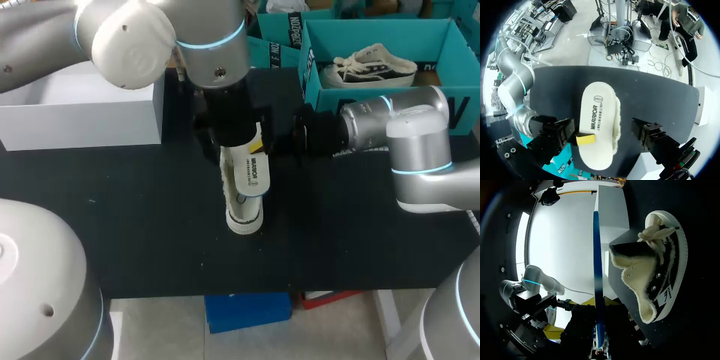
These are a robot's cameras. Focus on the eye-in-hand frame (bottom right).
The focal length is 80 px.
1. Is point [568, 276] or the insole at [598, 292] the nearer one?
insole at [598, 292]
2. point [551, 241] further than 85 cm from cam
yes
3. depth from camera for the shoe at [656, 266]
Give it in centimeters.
8.7
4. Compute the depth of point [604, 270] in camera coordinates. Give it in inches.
63.8
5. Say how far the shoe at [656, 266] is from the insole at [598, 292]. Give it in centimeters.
8.3
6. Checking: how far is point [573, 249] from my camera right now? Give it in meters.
1.476
